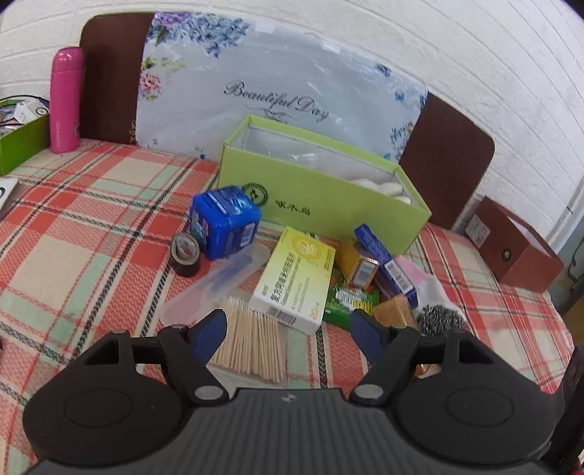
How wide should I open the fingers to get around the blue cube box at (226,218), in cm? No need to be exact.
7 cm
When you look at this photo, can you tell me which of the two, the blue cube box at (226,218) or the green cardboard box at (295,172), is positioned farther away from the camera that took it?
The green cardboard box
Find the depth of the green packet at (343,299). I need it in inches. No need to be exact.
10 in
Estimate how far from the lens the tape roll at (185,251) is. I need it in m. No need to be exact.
0.25 m
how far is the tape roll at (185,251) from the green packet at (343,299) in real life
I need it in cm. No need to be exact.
16 cm
